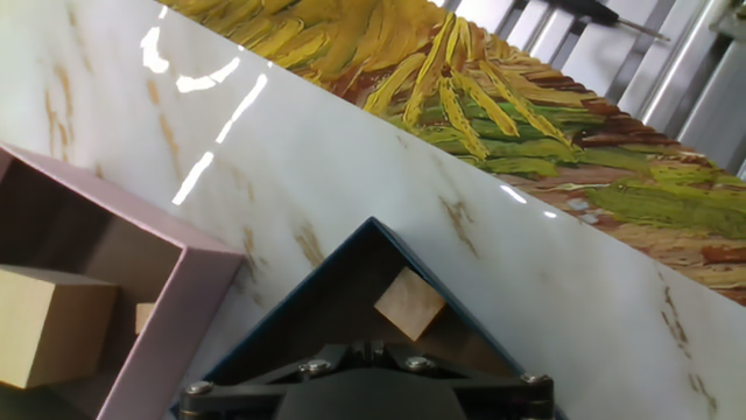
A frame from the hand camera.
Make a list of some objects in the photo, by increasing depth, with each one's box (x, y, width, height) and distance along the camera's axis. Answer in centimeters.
- pink box: [0, 145, 244, 275]; 27.9 cm
- wooden block: [375, 267, 70, 74]; 29.6 cm
- wooden block: [0, 265, 117, 123]; 30.8 cm
- wooden block: [135, 303, 20, 32]; 33.2 cm
- dark blue box: [205, 217, 317, 168]; 33.3 cm
- sunflower painting: [161, 0, 585, 304]; 34.6 cm

